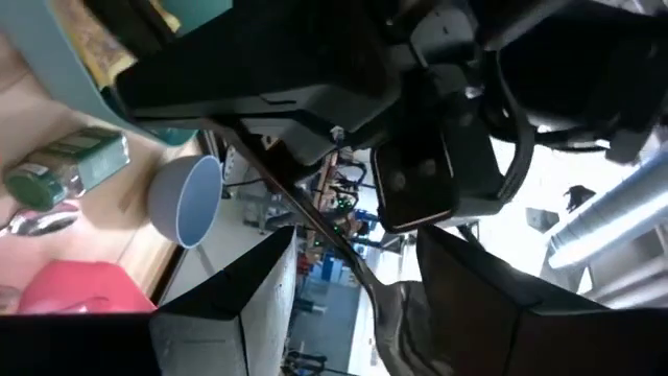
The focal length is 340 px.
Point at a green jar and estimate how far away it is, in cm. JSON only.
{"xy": [66, 168], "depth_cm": 31.0}
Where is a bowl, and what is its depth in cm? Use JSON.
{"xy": [182, 178], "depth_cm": 48.1}
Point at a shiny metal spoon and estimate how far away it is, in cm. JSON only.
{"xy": [31, 224], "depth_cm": 31.3}
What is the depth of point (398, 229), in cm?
16.1
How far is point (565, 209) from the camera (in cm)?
305.0
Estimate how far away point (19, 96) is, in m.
0.292
